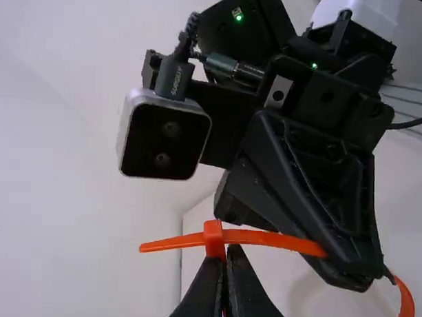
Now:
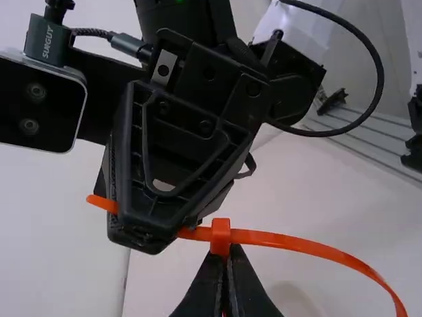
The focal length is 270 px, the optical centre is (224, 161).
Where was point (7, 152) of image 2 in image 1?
[74, 149]
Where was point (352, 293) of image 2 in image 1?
[409, 271]
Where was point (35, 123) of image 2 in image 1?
moved
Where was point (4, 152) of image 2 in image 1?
[72, 150]
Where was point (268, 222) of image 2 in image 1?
hidden
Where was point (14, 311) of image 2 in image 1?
[97, 284]
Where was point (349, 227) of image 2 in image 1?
[402, 207]
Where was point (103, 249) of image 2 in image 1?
[159, 234]
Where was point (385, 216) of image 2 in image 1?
out of view
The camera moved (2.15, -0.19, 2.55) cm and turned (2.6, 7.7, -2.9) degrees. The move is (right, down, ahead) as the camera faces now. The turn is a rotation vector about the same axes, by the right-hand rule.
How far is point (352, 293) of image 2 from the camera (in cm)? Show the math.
Match in image 1: (409, 271)
Lens distortion: small
With the camera's turn undone = (409, 271) rotated by (-2.6, -7.7, 2.9) degrees = (357, 284)
Shift in y = 284 − 293 = -9 px, too small to triangulate
Estimated depth ≈ 39.9 cm
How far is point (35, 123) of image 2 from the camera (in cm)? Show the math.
Match in image 1: it moved, so can't triangulate
Estimated depth ≈ 13.7 cm
